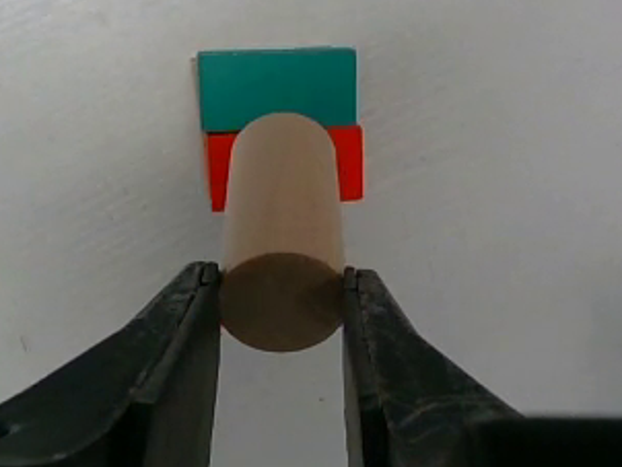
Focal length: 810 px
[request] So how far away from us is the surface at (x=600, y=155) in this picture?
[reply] ~12.5 inches.
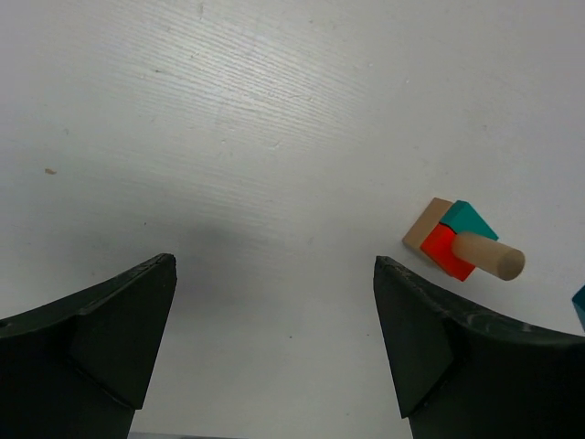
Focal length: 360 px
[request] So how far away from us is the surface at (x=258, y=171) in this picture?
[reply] ~11.1 inches.
